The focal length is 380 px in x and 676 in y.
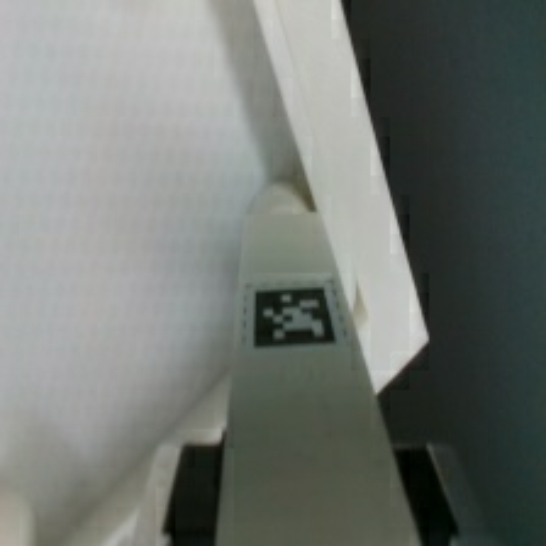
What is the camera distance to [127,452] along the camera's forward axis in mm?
192

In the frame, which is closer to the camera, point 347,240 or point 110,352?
point 347,240

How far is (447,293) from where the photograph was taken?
0.192 meters

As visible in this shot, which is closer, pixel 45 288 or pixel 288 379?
pixel 288 379

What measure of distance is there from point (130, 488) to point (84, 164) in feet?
0.288

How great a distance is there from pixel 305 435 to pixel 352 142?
0.091m

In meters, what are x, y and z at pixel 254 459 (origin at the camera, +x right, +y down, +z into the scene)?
(-0.004, 0.019, 0.068)

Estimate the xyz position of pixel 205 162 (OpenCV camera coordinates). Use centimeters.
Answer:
(-3.1, -2.6, 17.0)

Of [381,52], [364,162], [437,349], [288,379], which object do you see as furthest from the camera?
[437,349]

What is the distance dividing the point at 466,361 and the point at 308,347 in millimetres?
146

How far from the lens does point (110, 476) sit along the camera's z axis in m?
0.194

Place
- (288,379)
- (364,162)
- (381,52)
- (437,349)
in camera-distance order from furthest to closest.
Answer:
(437,349), (381,52), (364,162), (288,379)

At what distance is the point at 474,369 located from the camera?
0.200 metres

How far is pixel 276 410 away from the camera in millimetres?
75

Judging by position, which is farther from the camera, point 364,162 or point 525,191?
point 525,191

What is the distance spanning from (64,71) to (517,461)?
0.250 m

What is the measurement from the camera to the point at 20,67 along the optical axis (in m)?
0.158

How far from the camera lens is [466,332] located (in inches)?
7.72

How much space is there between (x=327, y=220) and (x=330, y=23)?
4.1 cm

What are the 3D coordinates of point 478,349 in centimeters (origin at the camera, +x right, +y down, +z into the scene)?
(10.4, 2.3, 19.8)

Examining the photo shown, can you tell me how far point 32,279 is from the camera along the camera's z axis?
17.5 cm

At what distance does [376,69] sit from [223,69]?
0.220 ft

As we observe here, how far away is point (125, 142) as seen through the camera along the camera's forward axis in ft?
0.546
